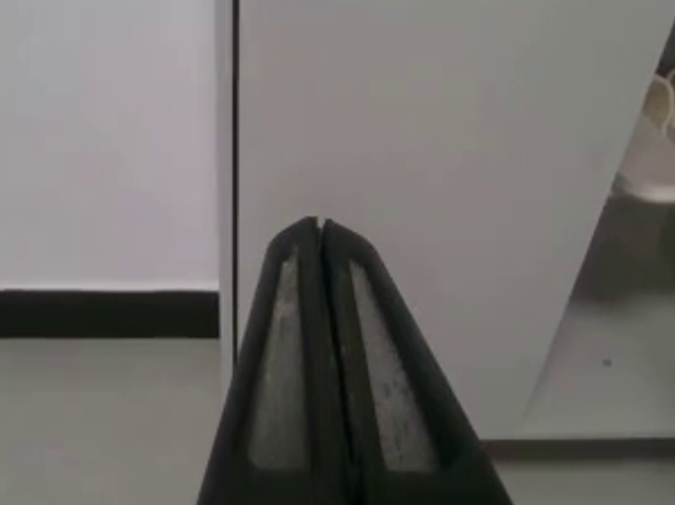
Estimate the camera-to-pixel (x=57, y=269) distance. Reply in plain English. About 876 mm from the camera.
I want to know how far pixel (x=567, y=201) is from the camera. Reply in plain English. I'd estimate 540 mm.
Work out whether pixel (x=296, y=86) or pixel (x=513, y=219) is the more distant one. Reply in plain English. Pixel (x=513, y=219) is further away.
